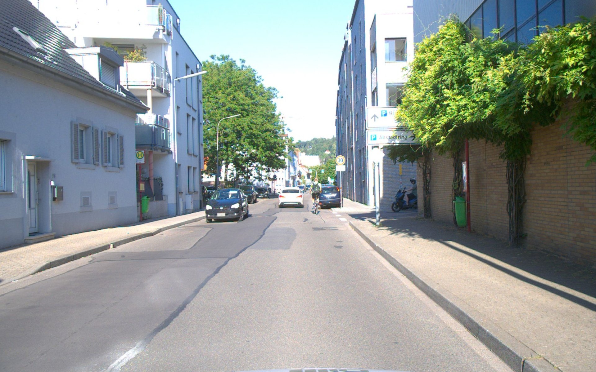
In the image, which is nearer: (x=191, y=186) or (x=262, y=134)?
(x=191, y=186)

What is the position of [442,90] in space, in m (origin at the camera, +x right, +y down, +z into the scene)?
(2.63, -1.66, 9.45)

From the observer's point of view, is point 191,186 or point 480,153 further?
point 191,186

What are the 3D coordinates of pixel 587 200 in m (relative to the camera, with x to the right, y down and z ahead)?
(4.47, 0.26, 7.88)

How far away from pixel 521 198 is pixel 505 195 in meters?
1.11

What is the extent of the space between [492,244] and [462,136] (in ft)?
8.07

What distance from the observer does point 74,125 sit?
15997 mm

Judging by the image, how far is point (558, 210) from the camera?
29.0 ft

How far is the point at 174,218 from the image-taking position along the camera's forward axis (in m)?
26.2

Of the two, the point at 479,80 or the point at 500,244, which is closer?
the point at 479,80

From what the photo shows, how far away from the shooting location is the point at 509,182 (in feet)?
36.5

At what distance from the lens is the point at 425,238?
12730 mm

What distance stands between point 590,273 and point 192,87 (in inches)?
1181

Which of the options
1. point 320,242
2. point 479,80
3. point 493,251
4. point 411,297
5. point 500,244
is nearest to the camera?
point 411,297

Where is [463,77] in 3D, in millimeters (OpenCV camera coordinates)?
(2885, -1814, 8991)

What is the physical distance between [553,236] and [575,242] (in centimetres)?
72

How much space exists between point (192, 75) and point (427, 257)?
27217 mm

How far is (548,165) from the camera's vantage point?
358 inches

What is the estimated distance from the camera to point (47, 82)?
562 inches

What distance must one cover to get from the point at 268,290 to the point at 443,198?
10507 mm

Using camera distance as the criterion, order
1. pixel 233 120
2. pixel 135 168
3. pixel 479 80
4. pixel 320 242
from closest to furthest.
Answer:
pixel 479 80 < pixel 320 242 < pixel 135 168 < pixel 233 120

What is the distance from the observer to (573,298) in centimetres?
601

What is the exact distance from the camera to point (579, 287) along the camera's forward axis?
21.3 feet
